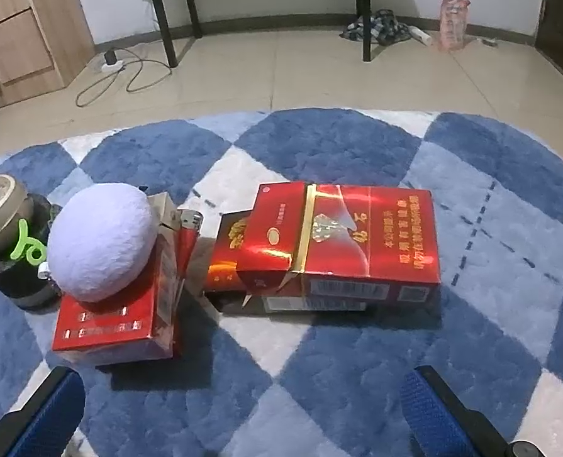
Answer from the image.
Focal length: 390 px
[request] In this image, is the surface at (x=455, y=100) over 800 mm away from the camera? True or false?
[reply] True.
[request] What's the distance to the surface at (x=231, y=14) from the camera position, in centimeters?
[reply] Estimated at 173.9 cm.
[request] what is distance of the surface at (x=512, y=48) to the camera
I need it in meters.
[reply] The camera is 1.632 m from the surface at (x=512, y=48).
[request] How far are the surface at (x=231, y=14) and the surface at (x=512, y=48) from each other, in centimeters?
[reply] About 149.3 cm apart.
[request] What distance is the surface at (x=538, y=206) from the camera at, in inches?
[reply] Roughly 9.4 in.
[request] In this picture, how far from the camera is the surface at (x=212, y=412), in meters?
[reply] 0.180 m or so.
